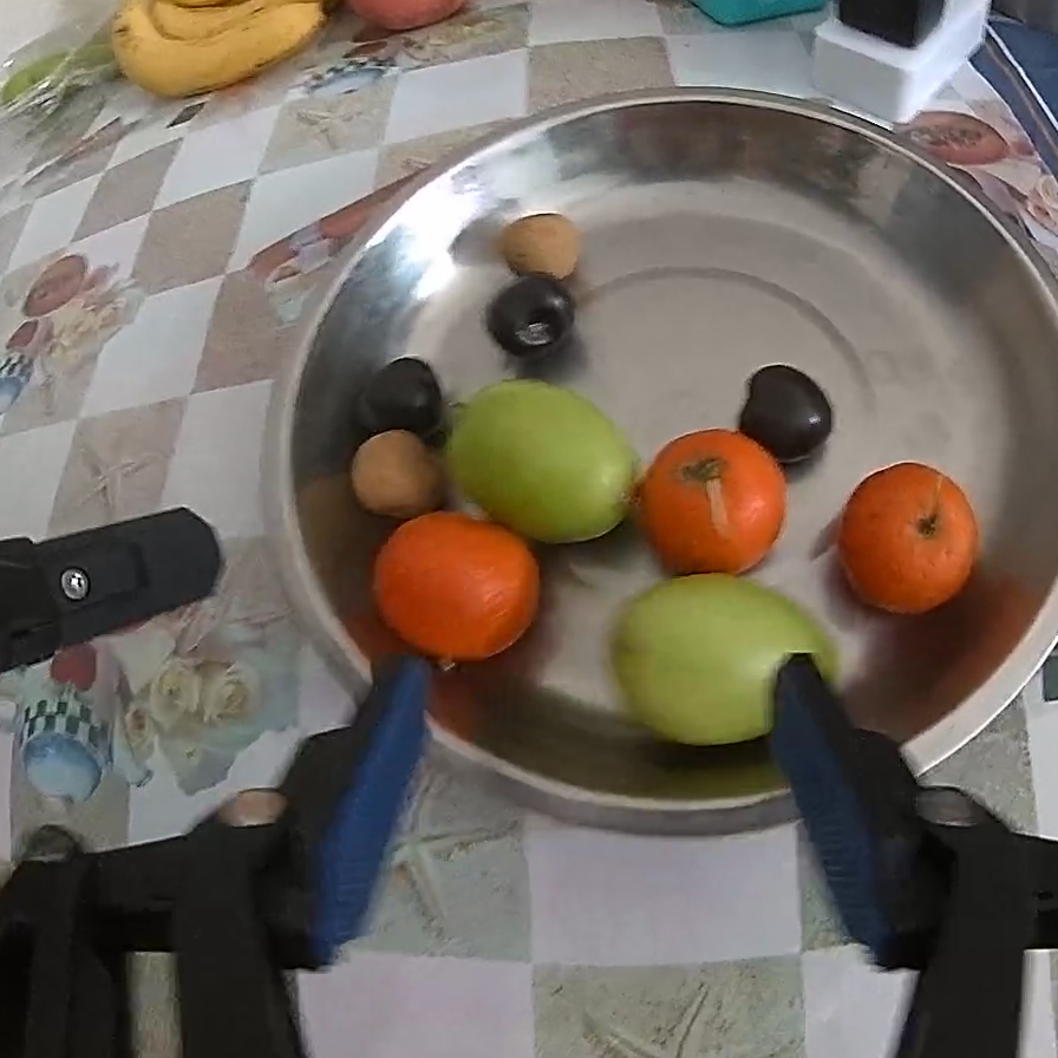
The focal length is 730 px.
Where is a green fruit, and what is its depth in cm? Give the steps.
Location: (698, 648)
Edge pixels: (636, 714), (787, 599)
Apparent size = sqrt((787 - 636)**2 + (714 - 599)**2) = 190 px
True size ~ 4.2 cm
Depth = focal length * true size / apparent size = 730 * 4.2 / 190 = 16.1 cm
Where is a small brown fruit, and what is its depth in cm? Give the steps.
Location: (540, 243)
Edge pixels: (500, 246), (579, 246)
Apparent size = 579 - 500 = 79 px
True size ~ 2.6 cm
Depth = focal length * true size / apparent size = 730 * 2.6 / 79 = 24.0 cm
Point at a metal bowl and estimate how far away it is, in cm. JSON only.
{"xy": [750, 233], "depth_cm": 23.8}
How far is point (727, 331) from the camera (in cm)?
22.4
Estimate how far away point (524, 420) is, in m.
0.177
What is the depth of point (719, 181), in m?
0.242
